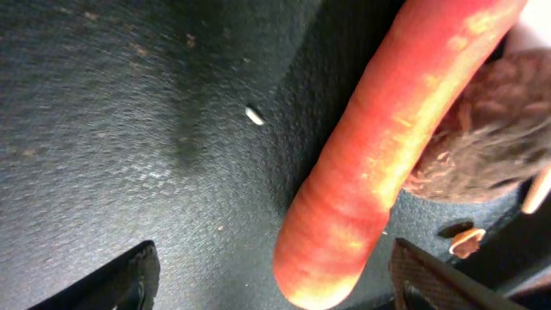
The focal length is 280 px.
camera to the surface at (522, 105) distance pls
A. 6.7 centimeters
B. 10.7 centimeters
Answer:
A
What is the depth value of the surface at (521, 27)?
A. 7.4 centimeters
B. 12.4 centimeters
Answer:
A
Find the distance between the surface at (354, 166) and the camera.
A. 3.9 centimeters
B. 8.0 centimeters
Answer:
B
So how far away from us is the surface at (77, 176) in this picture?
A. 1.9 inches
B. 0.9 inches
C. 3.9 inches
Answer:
C
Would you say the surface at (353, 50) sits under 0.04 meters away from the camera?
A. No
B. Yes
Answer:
A
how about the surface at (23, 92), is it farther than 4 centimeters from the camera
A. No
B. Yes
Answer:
B
